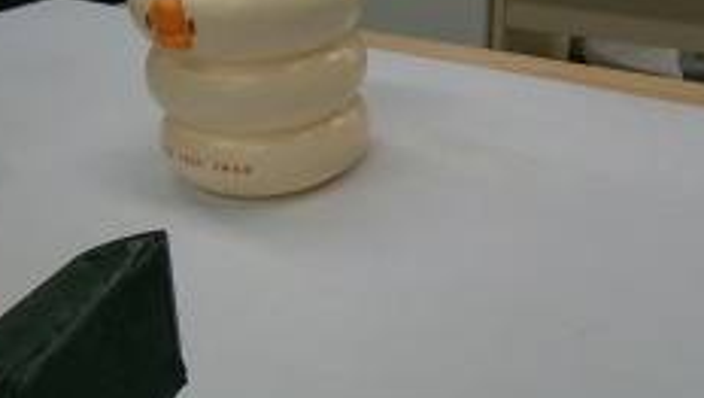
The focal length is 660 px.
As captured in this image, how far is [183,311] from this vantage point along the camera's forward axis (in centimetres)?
24.7

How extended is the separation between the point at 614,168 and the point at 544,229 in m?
0.070

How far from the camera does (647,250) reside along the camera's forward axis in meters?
0.259

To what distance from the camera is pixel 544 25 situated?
1.496m

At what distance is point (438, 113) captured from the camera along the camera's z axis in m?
0.388

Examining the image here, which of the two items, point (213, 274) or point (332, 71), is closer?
point (213, 274)

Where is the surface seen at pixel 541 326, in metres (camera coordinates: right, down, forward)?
(0.067, 0.045, 0.226)

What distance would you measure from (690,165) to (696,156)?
12 millimetres

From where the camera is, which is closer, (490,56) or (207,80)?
(207,80)

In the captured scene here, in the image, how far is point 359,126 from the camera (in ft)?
1.059

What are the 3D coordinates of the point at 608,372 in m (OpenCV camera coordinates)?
(0.083, 0.056, 0.205)

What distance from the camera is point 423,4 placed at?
159.3 cm

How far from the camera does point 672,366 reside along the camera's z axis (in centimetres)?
20.4

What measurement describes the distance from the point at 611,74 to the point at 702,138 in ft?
0.451

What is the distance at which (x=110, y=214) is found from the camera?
1.019ft

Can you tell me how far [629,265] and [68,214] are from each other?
247mm

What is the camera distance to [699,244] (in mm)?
260

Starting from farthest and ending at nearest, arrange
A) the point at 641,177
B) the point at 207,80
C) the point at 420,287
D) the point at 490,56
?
the point at 490,56 > the point at 641,177 > the point at 207,80 > the point at 420,287

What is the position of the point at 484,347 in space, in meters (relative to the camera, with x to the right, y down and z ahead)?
(0.045, 0.050, 0.219)

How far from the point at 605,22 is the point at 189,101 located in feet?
4.359

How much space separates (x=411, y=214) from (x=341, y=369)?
9.8 cm

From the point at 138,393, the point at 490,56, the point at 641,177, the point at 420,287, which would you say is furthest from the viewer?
the point at 490,56

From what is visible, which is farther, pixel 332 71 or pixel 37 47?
pixel 37 47
